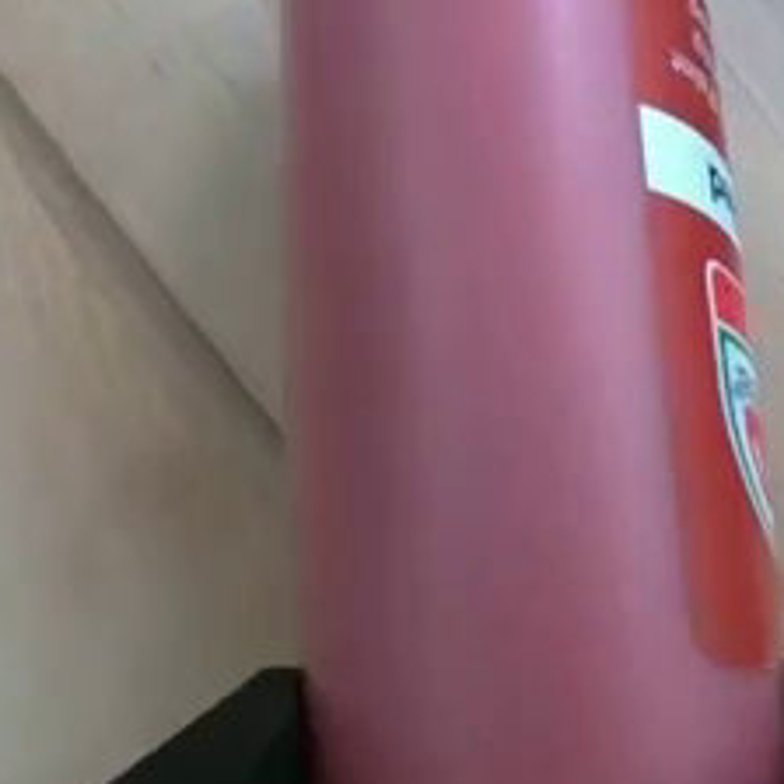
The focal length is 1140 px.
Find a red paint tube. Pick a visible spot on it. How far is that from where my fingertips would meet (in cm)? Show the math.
Where the fingertips would meet: at (575, 735), depth ~ 10.9 cm
Red paint tube: at (519, 330), depth ~ 9.8 cm
Forward = object depth - fingertip depth = 9.8 - 10.9 = -1.1 cm
Right of the fingertips ~ -0.6 cm
Down from the fingertips ~ -3.7 cm
Straight-line distance = sqrt(forward**2 + right**2 + down**2) = sqrt((-1.1)**2 + (-0.6)**2 + (-3.7)**2) = 3.9 cm
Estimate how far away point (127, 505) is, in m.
0.149
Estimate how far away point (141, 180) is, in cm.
16.3
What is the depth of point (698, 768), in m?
0.091
